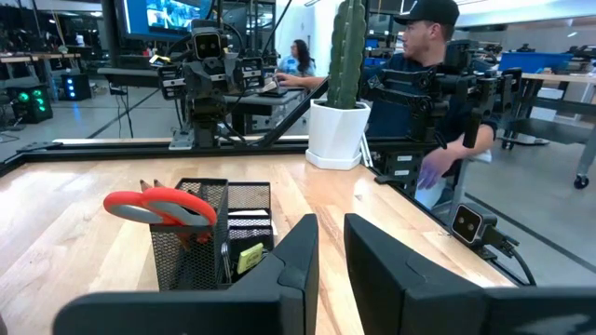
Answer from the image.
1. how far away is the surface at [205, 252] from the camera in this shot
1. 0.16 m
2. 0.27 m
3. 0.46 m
2
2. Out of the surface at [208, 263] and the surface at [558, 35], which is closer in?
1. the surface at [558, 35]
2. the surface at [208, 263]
2
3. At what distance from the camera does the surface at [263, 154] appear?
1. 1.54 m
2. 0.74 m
2
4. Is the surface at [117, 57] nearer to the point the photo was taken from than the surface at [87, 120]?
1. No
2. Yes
2
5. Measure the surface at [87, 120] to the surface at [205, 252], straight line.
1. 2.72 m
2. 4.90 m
2
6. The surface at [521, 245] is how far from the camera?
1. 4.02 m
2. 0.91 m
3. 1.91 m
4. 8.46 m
3
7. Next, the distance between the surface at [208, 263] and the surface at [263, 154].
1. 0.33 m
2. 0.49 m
2
